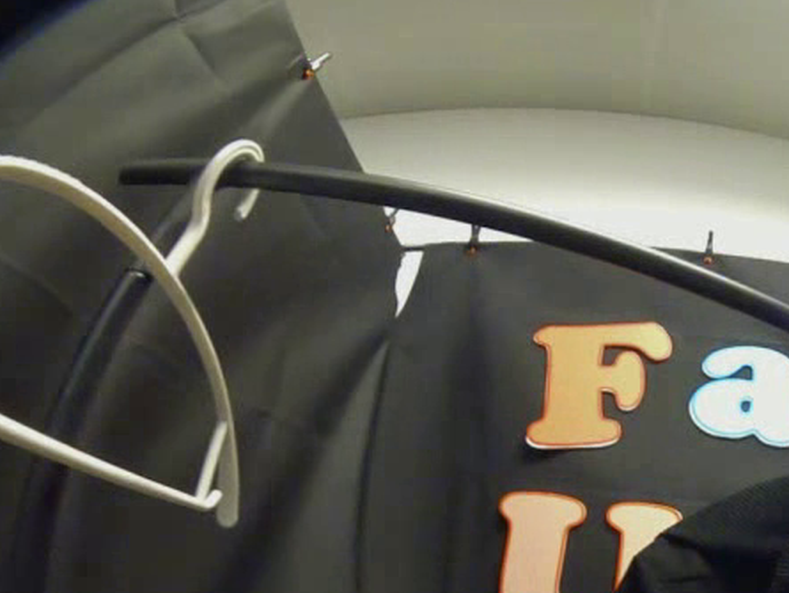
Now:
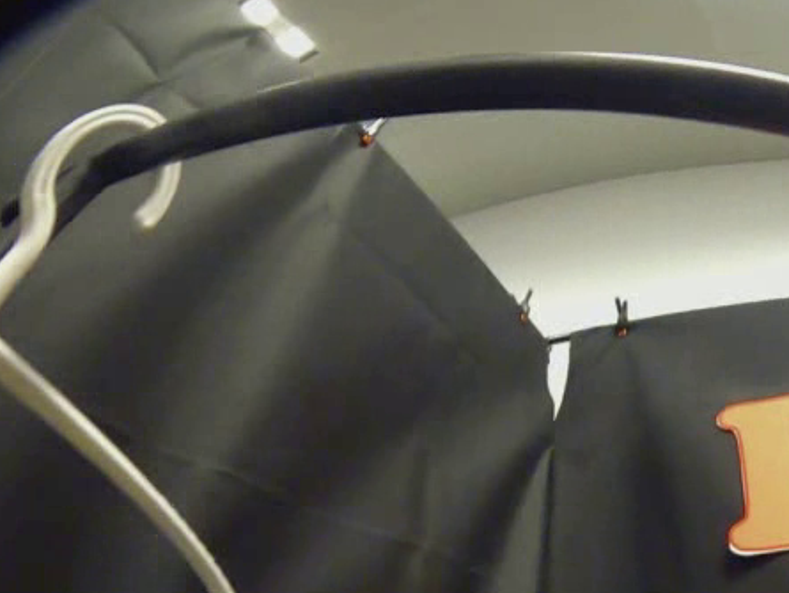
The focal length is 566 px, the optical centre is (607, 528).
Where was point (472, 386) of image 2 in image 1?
[335, 283]
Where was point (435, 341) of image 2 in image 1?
[313, 246]
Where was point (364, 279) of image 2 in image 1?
[271, 191]
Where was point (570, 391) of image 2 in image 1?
[413, 294]
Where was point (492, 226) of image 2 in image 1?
[371, 133]
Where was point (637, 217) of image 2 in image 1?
[514, 142]
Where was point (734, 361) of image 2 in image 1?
[559, 290]
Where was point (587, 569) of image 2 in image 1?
[404, 450]
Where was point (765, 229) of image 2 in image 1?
[627, 174]
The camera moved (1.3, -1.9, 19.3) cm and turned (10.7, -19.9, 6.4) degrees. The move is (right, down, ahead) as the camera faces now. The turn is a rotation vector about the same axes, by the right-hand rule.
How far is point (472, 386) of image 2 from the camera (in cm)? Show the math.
Match in image 1: (335, 283)
Lens distortion: too large to triangulate
Depth by eye: about 88.4 cm
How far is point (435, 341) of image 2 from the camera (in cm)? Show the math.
Match in image 1: (313, 246)
Lens distortion: too large to triangulate
Depth by eye: about 79.2 cm
